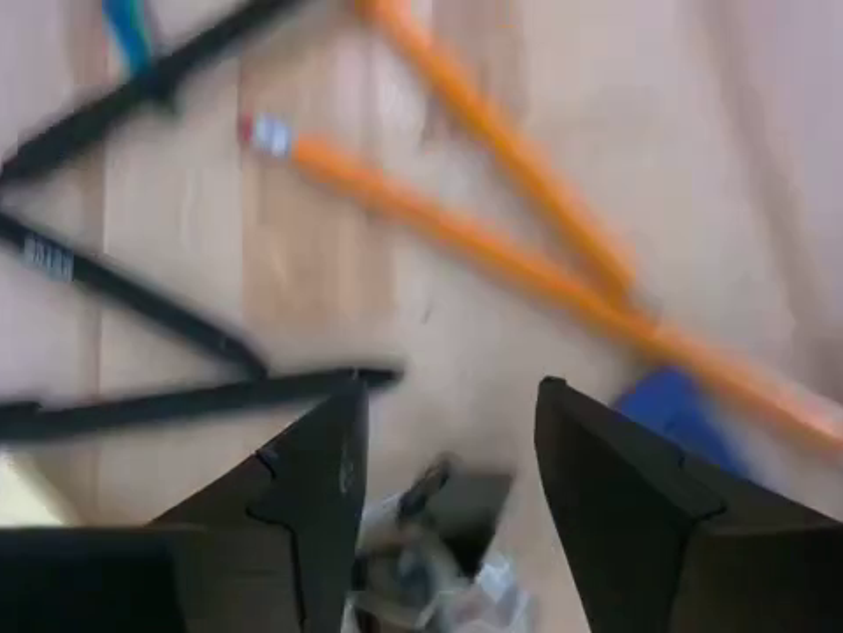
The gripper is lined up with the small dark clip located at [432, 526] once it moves 0.2 in left and 1.7 in down.
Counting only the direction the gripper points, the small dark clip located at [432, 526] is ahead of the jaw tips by 0.8 in.
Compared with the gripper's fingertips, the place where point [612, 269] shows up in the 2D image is higher.
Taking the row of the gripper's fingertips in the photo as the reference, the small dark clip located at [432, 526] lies below it.
